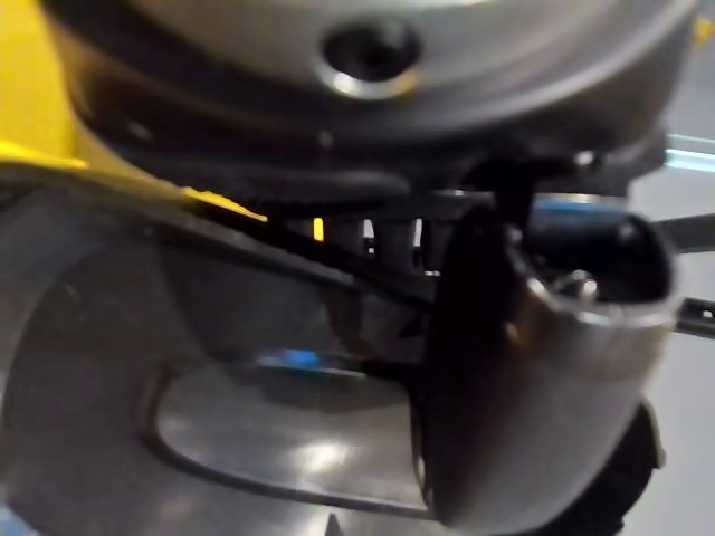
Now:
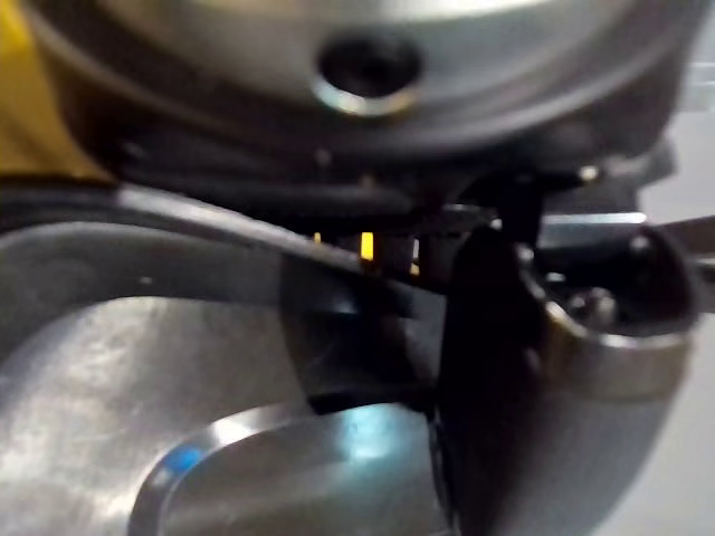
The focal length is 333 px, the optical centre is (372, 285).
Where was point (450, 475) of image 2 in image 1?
on the gripper
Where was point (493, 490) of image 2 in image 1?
on the gripper
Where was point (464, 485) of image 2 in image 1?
on the gripper
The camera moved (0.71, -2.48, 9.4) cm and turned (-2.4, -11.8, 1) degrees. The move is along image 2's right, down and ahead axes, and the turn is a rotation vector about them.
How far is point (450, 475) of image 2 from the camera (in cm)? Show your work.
Same point in image 1: it moves with the camera, so can't triangulate
Estimated depth ≈ 7.3 cm
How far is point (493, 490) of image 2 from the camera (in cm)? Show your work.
Same point in image 1: it moves with the camera, so can't triangulate
Estimated depth ≈ 6.1 cm
